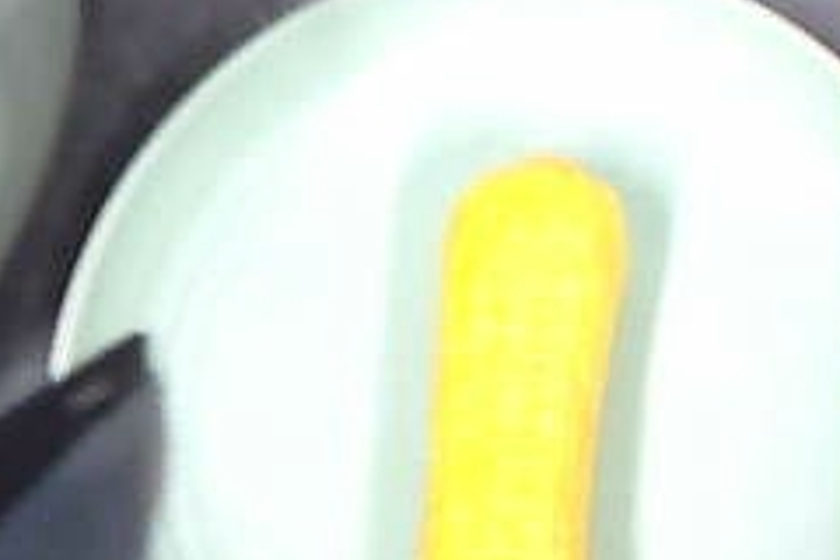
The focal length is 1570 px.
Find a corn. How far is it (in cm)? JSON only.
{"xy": [540, 239], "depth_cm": 32.7}
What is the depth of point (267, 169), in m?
0.372
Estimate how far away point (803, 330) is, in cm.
35.0
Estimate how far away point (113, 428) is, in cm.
11.3
